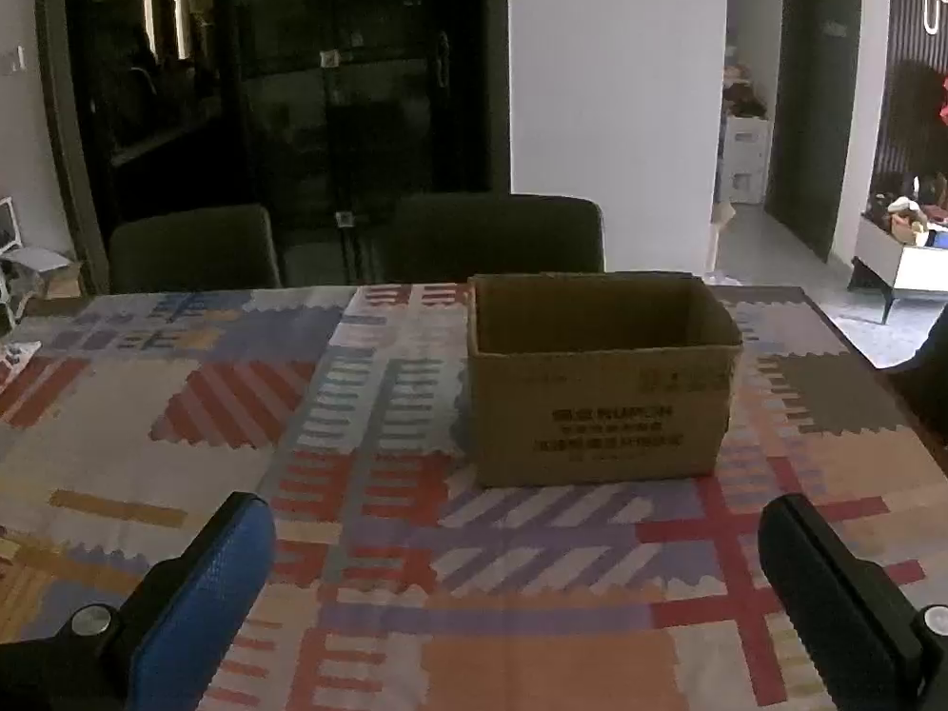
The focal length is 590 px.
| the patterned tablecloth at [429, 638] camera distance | 39.2 centimetres. |
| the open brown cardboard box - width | 22.1 centimetres. |
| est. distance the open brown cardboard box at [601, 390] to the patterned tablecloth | 23.9 centimetres. |
